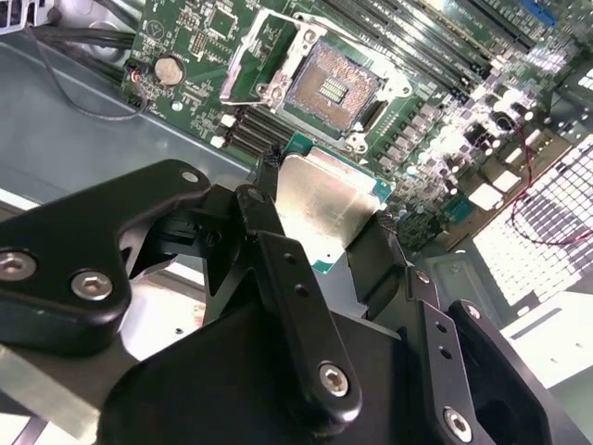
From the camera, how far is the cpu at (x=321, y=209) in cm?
14.7 cm.

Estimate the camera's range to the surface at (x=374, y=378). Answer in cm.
7.7 cm.

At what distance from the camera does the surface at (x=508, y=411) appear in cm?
9.0 cm.

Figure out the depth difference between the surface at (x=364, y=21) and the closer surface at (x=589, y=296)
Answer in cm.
4.6 cm.

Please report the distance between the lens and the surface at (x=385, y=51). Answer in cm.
26.1 cm.

